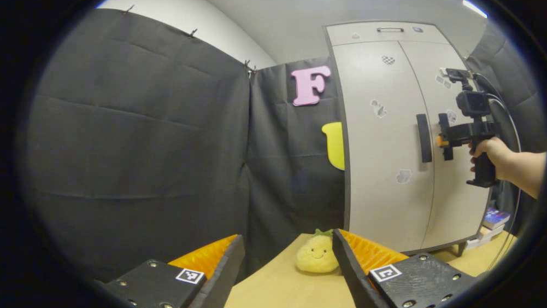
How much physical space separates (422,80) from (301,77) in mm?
972

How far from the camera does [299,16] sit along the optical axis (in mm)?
1784

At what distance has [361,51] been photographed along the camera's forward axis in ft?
1.506

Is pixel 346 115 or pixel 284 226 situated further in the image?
pixel 284 226

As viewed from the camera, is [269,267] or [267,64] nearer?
[269,267]

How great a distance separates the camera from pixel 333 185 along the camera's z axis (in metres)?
1.039

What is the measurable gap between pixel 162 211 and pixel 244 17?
2800 mm

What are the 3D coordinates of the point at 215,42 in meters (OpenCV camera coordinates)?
(-0.697, -1.438, 1.546)

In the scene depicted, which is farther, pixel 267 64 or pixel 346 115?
pixel 267 64

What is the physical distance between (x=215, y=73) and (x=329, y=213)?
1.291m

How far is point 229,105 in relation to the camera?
3.687ft

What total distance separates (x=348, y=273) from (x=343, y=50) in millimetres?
687

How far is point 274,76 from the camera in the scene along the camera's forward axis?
1.277 m

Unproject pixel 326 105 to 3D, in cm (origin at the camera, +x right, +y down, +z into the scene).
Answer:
(35.9, -37.7, 111.1)

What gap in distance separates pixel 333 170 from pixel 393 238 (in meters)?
0.684

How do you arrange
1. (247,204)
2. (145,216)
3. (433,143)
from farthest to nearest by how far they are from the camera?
1. (247,204)
2. (145,216)
3. (433,143)

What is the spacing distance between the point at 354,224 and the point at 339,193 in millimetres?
593

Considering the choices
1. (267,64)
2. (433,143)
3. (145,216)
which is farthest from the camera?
(267,64)

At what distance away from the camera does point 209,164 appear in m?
0.916

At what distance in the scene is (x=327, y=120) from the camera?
109.6 centimetres

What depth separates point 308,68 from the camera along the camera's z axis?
1192 millimetres

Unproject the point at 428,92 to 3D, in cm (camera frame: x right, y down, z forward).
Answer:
(47.5, -21.4, 34.6)

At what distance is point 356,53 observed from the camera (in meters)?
0.468
